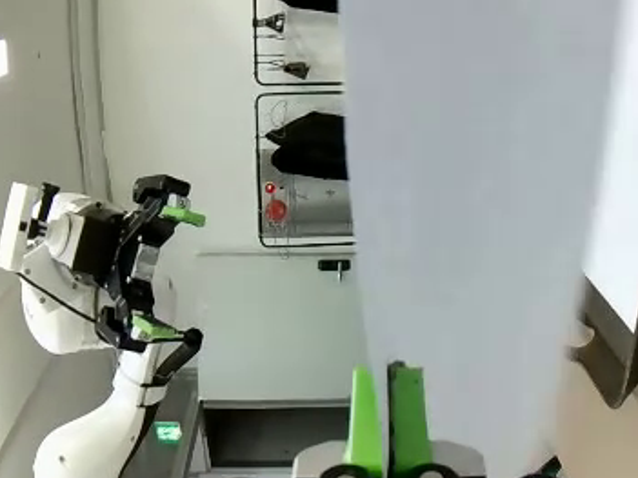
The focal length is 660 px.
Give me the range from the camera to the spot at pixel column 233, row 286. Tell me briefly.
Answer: Approximately 4.76 m.
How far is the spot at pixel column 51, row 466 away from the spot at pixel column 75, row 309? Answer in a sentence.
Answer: The distance is about 0.29 m.
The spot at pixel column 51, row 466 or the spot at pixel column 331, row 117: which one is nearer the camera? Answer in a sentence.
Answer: The spot at pixel column 51, row 466 is in front.
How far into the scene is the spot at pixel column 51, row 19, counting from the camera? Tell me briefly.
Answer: Roughly 3.53 m from the viewpoint.
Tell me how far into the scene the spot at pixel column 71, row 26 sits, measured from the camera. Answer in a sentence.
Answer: It's 3.81 m away.
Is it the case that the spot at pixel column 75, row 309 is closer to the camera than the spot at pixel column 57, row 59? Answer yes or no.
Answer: yes
